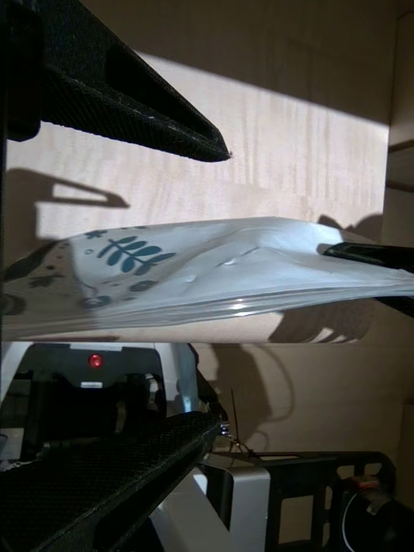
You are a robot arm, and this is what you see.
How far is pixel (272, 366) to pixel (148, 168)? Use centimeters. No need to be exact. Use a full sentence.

distance from pixel (272, 366) to pixel (148, 168) is roughly 101 centimetres

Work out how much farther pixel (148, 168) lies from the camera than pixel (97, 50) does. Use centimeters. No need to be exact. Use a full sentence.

The depth gap between pixel (97, 50) and the farther pixel (148, 168) is 19 centimetres.

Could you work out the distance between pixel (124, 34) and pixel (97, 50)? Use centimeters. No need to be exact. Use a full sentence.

distance from pixel (124, 34) to pixel (97, 50) is roughly 22 centimetres

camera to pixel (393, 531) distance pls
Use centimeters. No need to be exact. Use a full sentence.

Along the camera's viewing axis, pixel (393, 531) is 46 centimetres out.

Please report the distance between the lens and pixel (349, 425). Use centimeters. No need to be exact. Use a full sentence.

The z-distance from the camera to pixel (349, 425) is 132 centimetres.

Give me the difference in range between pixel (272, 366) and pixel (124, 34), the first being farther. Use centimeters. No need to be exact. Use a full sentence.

How much farther pixel (272, 366) is than pixel (124, 34) from the camera: 92 centimetres.

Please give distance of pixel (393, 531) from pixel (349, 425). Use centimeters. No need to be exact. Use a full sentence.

The straight-line distance between pixel (393, 531) and pixel (349, 425) is 93 centimetres.

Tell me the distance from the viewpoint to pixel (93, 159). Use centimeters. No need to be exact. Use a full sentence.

Looking through the camera, pixel (93, 159) is about 25 centimetres away.

